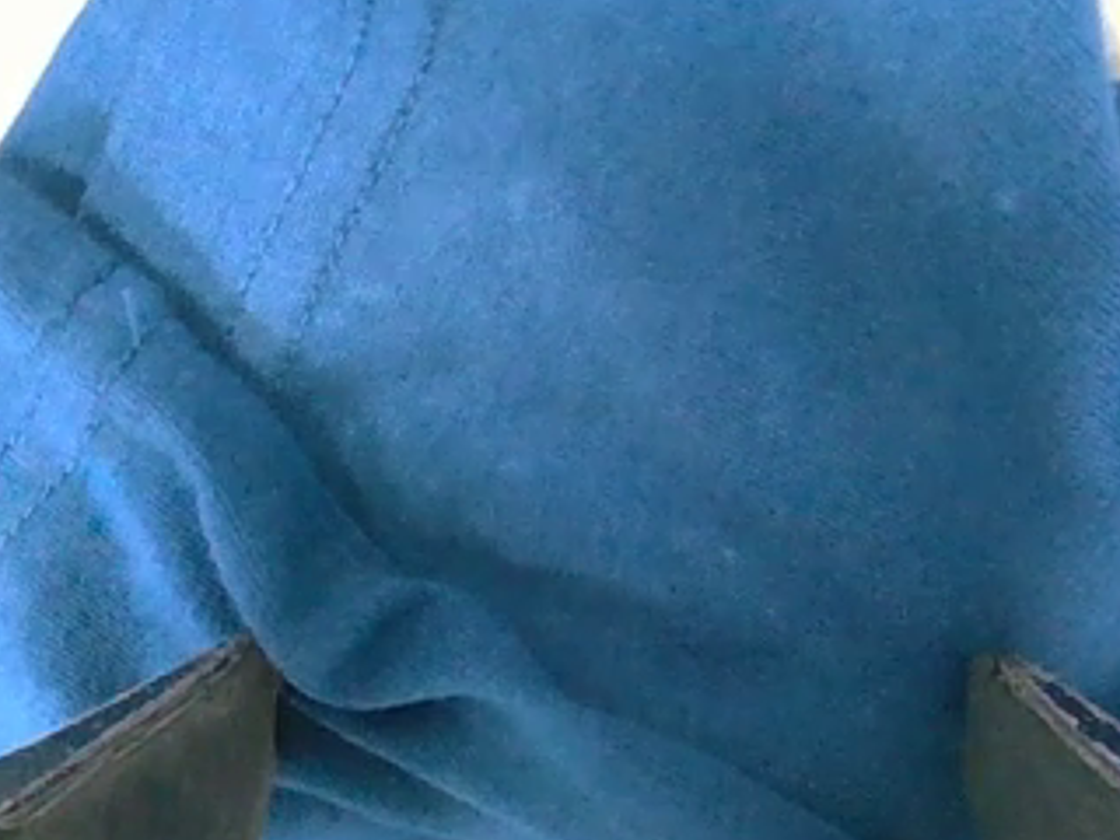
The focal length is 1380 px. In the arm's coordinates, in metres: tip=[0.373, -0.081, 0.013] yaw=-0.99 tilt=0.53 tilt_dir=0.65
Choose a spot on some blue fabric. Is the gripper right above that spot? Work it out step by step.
Blue fabric: pixel (586, 264)
Where the gripper would land: (616, 679)
Offset right in the image ≈ -0.002 m
Offset up in the image ≈ 0.046 m
Image right, in the arm's axes = (cos(yaw), sin(yaw)) = (cos(-0.99), sin(-0.99)) = (0.549, -0.836)
Image up, in the arm's axes = (-sin(yaw), cos(yaw)) = (0.836, 0.549)
Move = offset right × image right + offset up × image up = -0.002 × (0.549, -0.836) + 0.046 × (0.836, 0.549) = (0.037, 0.027) m
New position = tip + move = (0.373, -0.081) + (0.037, 0.027) = (0.410, -0.054) m
Length of the move = √(0.037² + 0.027²) = 0.046 m
Lined up (within 0.02 m)? 0.046 ≥ 0.02, so no
